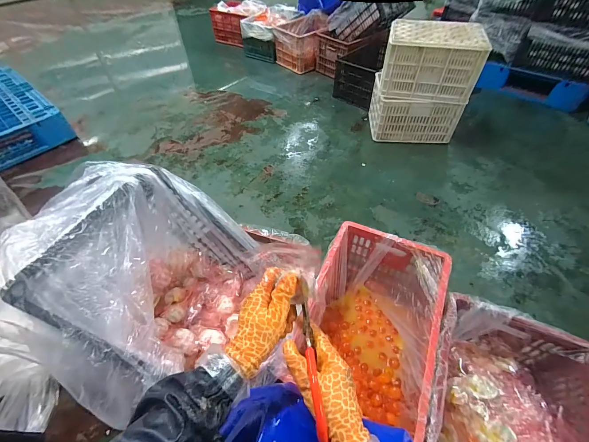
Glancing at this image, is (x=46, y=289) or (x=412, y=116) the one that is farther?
(x=412, y=116)

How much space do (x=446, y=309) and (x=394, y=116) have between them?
100.6 cm

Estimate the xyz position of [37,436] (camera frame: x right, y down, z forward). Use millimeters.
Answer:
(-669, 560, 736)

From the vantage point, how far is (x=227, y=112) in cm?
171.2

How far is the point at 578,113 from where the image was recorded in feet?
4.867

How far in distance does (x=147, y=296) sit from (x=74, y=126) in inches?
65.43

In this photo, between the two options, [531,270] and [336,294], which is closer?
[336,294]

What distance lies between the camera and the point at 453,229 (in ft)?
3.680

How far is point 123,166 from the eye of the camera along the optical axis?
56.3cm

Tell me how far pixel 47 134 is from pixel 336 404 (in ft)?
6.272

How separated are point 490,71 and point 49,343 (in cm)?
220.7

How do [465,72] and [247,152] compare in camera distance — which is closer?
[465,72]

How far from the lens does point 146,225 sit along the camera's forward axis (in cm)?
58.5

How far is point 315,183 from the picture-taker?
1309 mm

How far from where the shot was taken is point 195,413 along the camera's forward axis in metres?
0.300

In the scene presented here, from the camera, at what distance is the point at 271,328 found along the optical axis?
14.09 inches

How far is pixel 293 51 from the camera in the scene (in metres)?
1.883

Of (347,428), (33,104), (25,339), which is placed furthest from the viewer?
(33,104)

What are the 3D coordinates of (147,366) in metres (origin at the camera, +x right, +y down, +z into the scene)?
(-0.230, 0.229, 0.444)

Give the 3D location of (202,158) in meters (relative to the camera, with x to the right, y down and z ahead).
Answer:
(-0.475, -0.324, 1.459)

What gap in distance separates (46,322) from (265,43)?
85.98 inches

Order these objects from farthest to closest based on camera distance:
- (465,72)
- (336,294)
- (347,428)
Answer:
(465,72)
(336,294)
(347,428)

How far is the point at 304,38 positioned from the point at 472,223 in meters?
1.481
